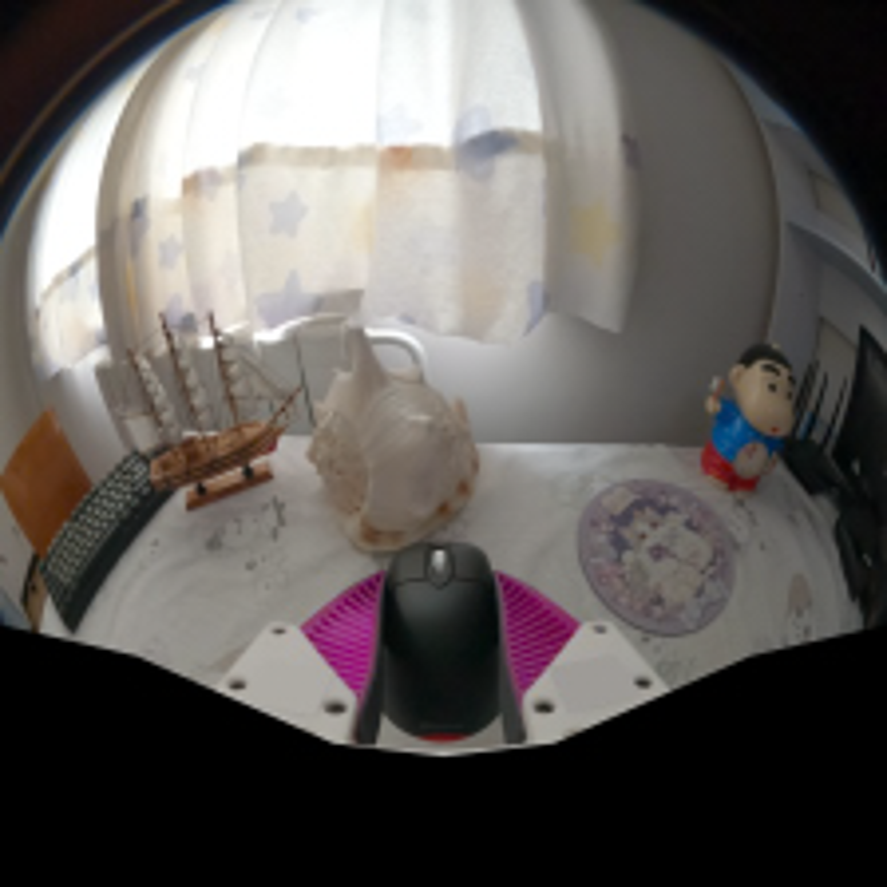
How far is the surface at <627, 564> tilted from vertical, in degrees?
around 89 deg
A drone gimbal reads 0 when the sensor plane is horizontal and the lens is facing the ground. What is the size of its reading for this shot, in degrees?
around 53 deg
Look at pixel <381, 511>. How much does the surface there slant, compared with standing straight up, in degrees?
around 12 deg
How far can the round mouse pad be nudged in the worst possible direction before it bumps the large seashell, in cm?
around 12.6cm
